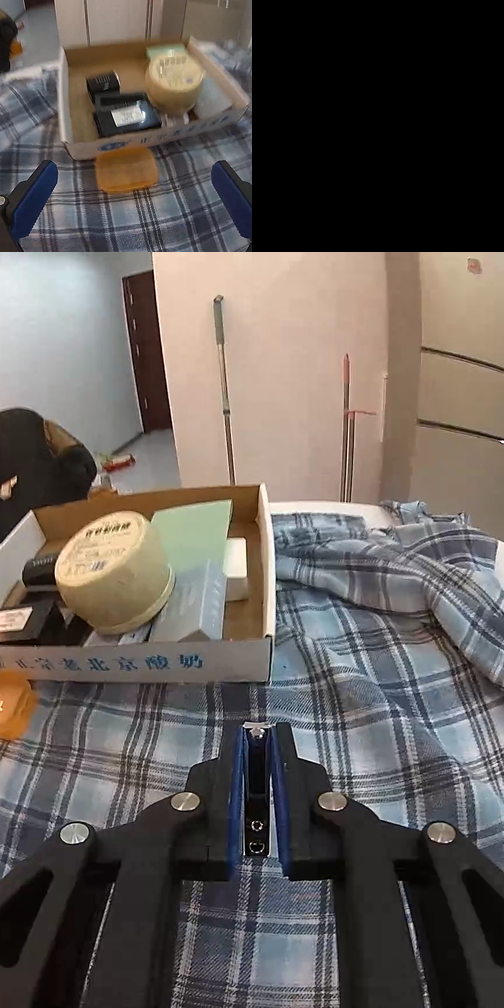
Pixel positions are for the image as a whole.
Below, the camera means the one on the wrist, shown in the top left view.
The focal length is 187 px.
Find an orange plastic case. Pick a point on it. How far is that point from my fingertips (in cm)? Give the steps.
Where the fingertips would meet: pixel (134, 156), depth: about 13.1 cm
Orange plastic case: pixel (125, 170), depth: about 17.6 cm
Forward = object depth - fingertip depth = 17.6 - 13.1 = 4.5 cm
Right of the fingertips: about -0.9 cm
Down from the fingertips: about 2.7 cm
Total distance = sqrt(forward^2 + right^2 + down^2) = sqrt(4.5^2 + (-0.9)^2 + 2.7^2) = 5.3 cm
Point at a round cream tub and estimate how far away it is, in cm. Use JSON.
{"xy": [176, 85], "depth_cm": 19.9}
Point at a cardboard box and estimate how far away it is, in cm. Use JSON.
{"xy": [86, 148], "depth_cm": 17.7}
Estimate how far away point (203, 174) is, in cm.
19.1
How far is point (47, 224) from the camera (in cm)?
14.1
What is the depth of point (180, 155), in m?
0.205
